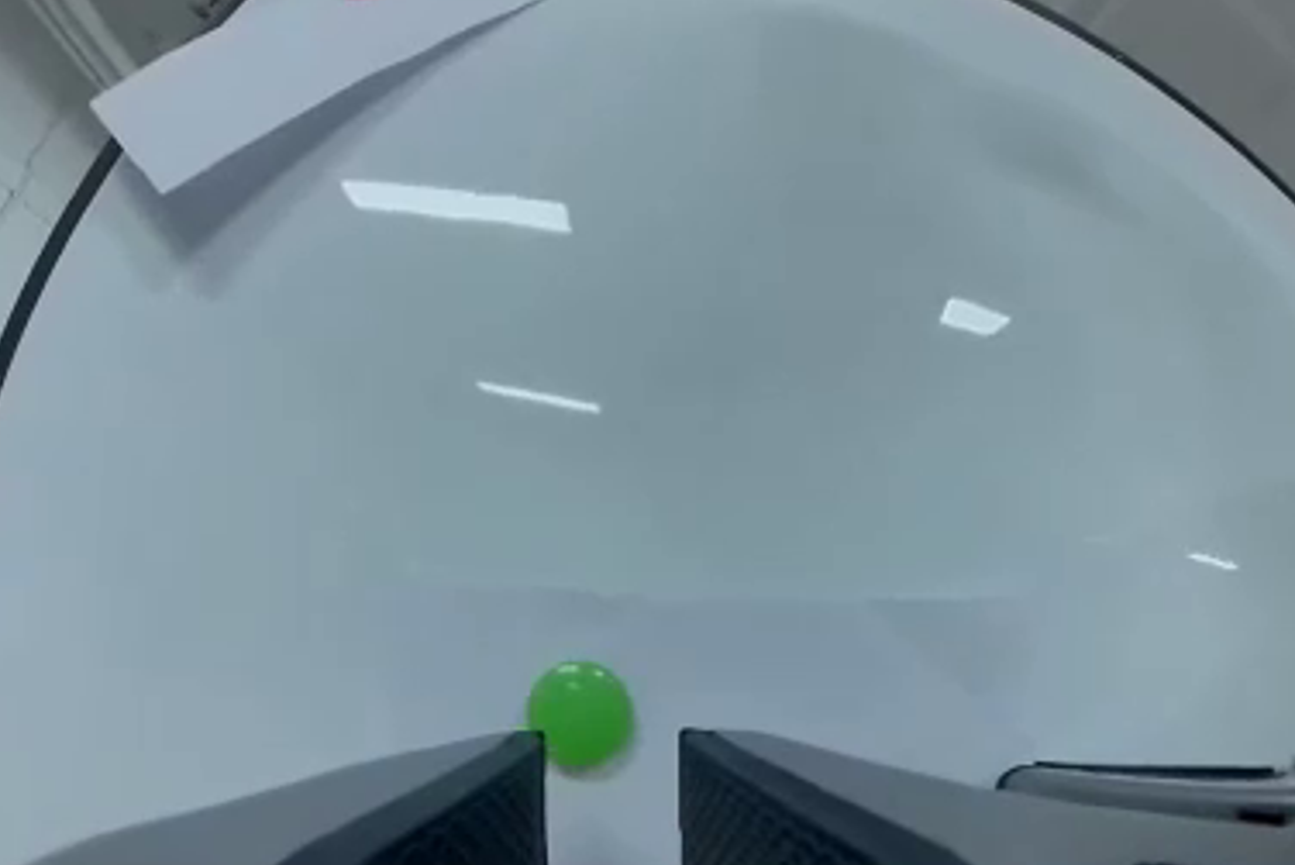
**Question:** What does the magnet measure across?
**Answer:** roughly 30 mm

**Question:** The magnet — depth?
**Answer:** roughly 137 mm

